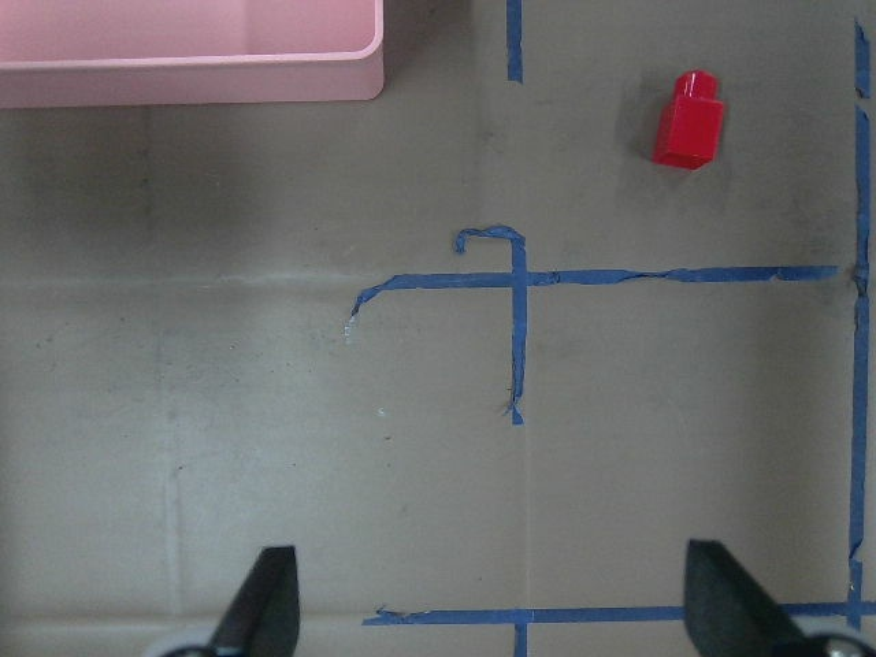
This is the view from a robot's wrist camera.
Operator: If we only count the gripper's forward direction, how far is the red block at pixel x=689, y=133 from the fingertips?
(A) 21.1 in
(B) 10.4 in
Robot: (B)
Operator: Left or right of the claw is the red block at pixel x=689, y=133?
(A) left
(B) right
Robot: (B)
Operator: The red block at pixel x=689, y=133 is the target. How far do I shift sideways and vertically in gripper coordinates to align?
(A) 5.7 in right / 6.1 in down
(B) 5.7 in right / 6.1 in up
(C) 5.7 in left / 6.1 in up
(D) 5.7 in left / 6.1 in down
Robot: (B)
